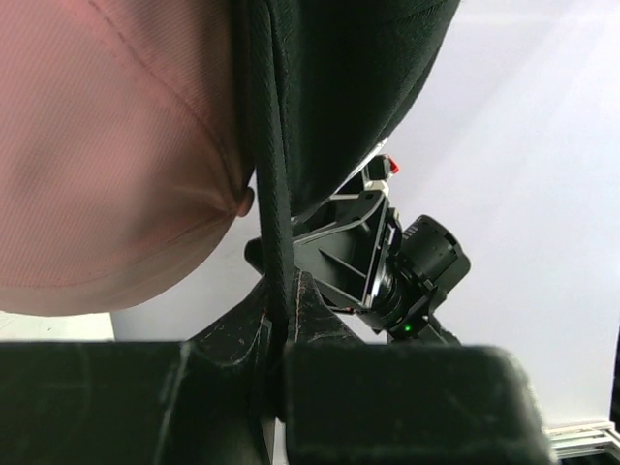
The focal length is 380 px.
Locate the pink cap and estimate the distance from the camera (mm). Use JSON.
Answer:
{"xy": [108, 145], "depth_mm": 109}

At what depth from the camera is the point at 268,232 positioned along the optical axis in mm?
97

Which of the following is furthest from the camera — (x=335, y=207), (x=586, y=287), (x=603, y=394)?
(x=603, y=394)

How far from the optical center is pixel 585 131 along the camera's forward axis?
64.8cm

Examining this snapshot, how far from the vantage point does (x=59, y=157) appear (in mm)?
103

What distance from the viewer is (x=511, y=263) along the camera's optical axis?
2.283ft

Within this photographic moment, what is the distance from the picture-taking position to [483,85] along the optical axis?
0.616m

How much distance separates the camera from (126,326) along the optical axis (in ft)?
2.089

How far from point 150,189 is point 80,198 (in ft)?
0.067

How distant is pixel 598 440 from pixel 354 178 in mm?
837

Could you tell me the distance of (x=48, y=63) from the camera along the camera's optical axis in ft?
0.310

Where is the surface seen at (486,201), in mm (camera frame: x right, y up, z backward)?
(322, 60, -663)

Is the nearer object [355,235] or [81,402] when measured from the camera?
[81,402]

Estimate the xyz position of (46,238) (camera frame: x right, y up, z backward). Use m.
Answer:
(-0.076, -0.001, -0.111)

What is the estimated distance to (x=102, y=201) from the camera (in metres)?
0.114

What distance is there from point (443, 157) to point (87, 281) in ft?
2.010

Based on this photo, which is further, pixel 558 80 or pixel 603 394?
pixel 603 394

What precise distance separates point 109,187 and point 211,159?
0.034m
